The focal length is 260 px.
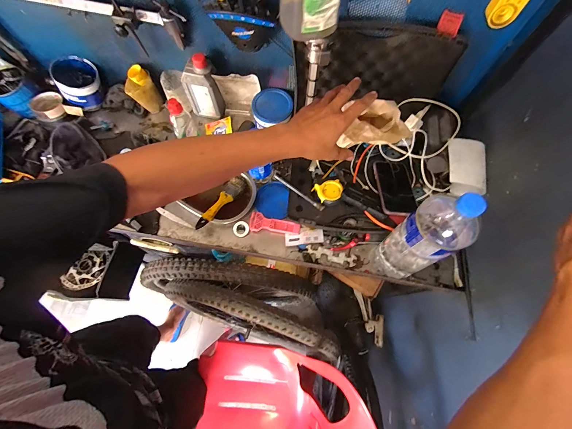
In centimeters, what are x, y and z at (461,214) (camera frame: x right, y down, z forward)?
(23.4, 0.0, 35.1)

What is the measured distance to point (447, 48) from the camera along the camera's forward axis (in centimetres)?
50.3

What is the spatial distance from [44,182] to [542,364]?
0.501 metres

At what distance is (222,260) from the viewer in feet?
2.551

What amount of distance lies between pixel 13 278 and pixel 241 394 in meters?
0.853

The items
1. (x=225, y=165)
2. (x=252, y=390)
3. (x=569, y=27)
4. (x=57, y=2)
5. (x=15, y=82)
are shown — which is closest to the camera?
(x=225, y=165)

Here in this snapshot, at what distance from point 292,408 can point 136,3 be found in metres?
1.152

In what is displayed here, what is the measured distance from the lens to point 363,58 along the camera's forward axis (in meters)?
0.557

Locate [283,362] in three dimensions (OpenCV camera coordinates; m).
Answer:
(-0.007, 0.505, 0.903)

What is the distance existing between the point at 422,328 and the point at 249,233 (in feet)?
1.857

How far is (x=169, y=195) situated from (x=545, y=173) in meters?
0.586

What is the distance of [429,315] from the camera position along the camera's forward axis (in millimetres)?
727

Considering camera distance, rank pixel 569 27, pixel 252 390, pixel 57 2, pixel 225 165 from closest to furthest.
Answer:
1. pixel 225 165
2. pixel 569 27
3. pixel 57 2
4. pixel 252 390

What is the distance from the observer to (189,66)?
24.76 inches

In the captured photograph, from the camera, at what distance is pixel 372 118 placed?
0.618 metres

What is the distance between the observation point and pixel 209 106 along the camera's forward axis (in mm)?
722

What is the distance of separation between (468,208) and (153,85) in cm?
76.1

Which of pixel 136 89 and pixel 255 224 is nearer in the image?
pixel 255 224

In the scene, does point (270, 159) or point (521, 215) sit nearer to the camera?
point (270, 159)

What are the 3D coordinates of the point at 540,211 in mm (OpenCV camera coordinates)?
(419, -5, 436)

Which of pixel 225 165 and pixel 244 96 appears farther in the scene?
pixel 244 96

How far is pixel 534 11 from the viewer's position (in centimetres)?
45.1

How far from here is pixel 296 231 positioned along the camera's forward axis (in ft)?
2.080
